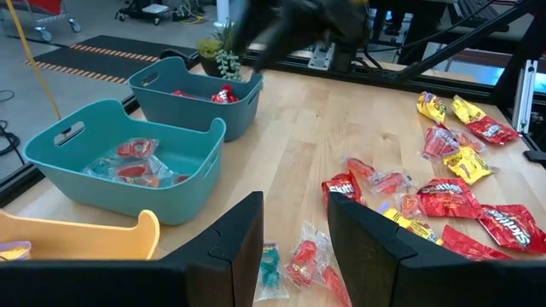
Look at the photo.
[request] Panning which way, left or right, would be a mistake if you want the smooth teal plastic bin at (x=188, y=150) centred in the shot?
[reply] right
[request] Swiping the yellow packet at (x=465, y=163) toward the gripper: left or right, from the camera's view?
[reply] left
